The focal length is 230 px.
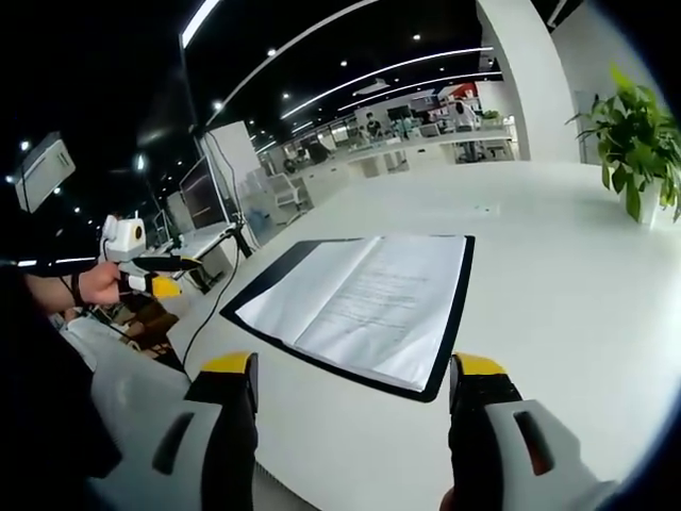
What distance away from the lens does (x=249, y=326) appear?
382 mm

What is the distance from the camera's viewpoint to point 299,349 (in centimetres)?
28.9

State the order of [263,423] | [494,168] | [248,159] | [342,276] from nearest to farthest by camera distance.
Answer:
1. [263,423]
2. [342,276]
3. [494,168]
4. [248,159]

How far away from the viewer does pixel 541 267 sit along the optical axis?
251 millimetres

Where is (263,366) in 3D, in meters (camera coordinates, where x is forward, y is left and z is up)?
(0.285, 0.125, -0.155)

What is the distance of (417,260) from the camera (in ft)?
1.226

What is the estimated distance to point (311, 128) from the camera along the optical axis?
466.2 centimetres

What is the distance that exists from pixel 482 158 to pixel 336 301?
14.738 feet

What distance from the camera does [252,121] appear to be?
4032mm

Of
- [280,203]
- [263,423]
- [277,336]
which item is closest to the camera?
[263,423]

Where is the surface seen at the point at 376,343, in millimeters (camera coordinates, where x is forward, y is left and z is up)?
(250, -32, -97)

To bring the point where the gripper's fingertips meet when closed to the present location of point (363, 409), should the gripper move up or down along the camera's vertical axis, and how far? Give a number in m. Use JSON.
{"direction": "down", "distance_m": 0.091}

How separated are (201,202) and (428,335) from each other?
80.3cm

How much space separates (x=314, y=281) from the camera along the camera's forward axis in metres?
0.431

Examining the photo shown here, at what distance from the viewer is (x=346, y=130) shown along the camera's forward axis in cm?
482.1

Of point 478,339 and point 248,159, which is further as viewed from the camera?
point 248,159

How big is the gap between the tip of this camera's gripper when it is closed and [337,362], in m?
0.135

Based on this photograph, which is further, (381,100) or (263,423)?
(381,100)

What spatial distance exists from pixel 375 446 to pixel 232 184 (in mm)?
4634

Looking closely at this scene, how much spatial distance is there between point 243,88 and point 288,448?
453.6 centimetres

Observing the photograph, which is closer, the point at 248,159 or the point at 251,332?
the point at 251,332

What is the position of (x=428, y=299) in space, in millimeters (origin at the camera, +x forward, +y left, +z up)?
(285, -106, -52)

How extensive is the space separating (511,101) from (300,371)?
7332mm

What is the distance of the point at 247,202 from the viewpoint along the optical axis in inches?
152.84

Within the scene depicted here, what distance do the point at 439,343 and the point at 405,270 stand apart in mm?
153

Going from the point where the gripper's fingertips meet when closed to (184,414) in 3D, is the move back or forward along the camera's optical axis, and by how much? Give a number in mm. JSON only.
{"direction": "back", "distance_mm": 85}

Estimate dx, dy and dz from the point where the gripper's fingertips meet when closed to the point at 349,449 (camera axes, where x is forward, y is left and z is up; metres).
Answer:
(0.032, 0.004, -0.118)
